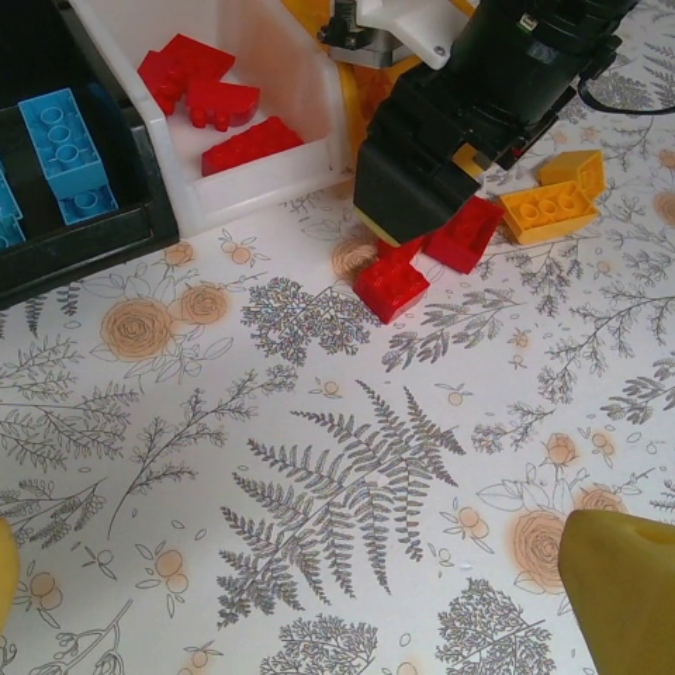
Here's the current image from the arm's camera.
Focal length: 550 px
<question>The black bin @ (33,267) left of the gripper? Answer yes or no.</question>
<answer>yes</answer>
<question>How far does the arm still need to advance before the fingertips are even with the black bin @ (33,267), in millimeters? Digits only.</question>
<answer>201</answer>
